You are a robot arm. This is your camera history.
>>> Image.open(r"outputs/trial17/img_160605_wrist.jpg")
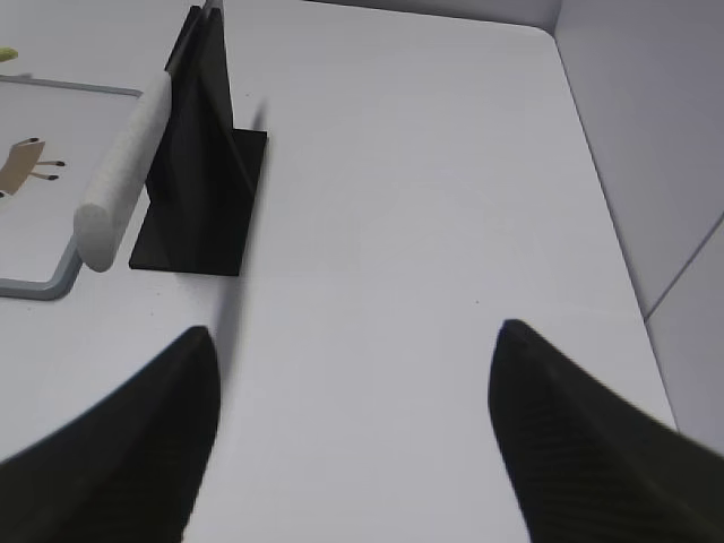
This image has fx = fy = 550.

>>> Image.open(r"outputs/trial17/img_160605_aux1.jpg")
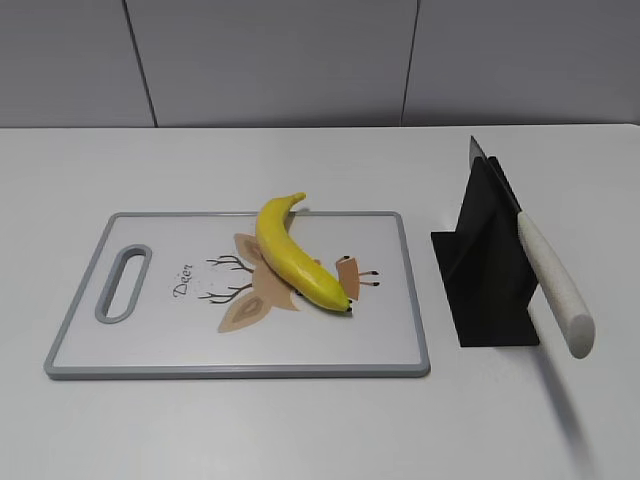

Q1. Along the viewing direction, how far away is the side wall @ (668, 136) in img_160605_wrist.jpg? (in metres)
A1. ~0.408 meters.

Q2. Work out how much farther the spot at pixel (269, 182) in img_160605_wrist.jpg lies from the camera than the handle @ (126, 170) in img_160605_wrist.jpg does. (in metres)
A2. ~0.199 meters.

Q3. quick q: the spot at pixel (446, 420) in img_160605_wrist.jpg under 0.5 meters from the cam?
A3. Yes.

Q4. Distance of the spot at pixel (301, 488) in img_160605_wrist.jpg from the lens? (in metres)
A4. ~0.323 meters.

